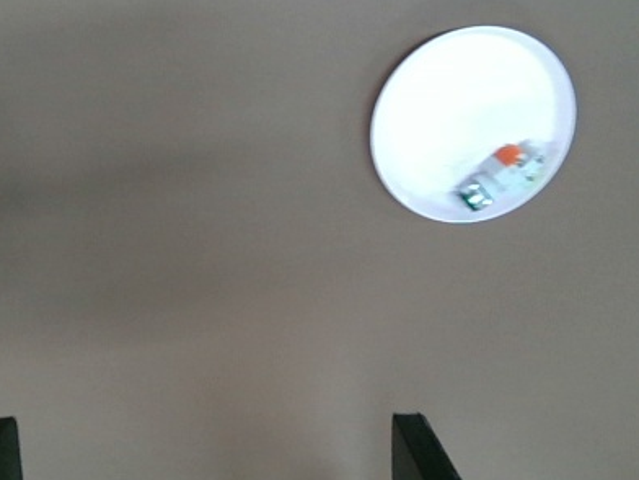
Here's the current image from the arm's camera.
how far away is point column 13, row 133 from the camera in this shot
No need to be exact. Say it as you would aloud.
Fifty-five centimetres.

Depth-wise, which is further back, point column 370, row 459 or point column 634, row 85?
Point column 370, row 459.

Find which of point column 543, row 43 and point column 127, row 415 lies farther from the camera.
Point column 127, row 415.

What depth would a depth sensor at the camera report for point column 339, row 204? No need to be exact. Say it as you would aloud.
Sixty-two centimetres.

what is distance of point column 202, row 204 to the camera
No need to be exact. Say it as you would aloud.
Sixty centimetres.

